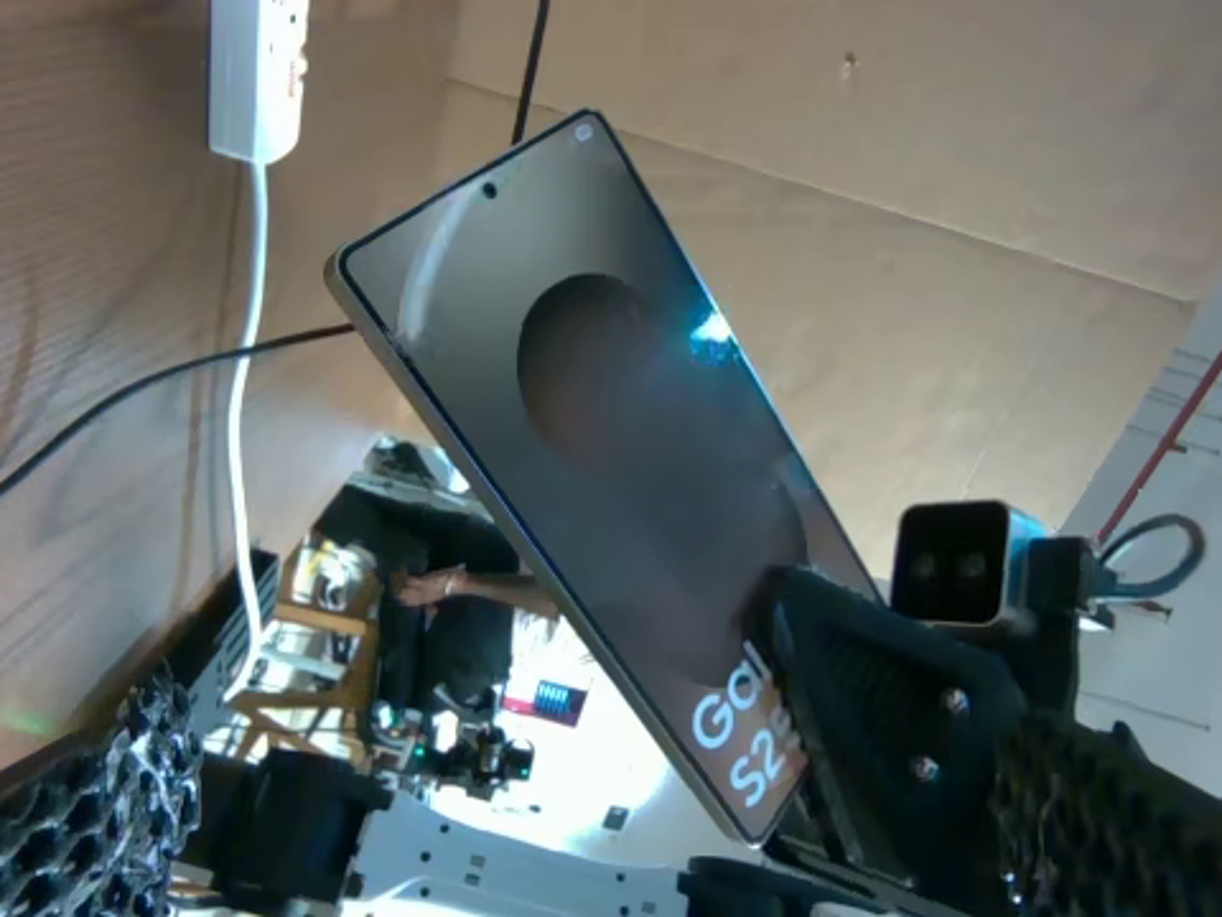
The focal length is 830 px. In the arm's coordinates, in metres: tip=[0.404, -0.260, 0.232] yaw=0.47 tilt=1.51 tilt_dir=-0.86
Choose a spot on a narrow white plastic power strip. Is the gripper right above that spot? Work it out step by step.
Narrow white plastic power strip: at (258, 75)
Spot straight below the gripper: left of the picture
Gap right in the picture ~ 0.109 m
Gap up in the picture ~ -0.345 m
Picture right, in the arm's axes = (cos(yaw), sin(yaw)) = (cos(0.47), sin(0.47)) = (0.892, 0.453)
Picture up, in the arm's axes = (-sin(yaw), cos(yaw)) = (-0.453, 0.892)
Move = gap right * picture right + gap up * picture up = 0.109 * (0.892, 0.453) + (-0.345) * (-0.453, 0.892) = (0.254, -0.258) m
Goal = tip + move = (0.404, -0.260) + (0.254, -0.258) = (0.658, -0.518) m
Length of the move = sqrt(0.254**2 + (-0.258)**2) = 0.362 m
Lined up (within 0.02 m)? 0.362 >= 0.02, so no
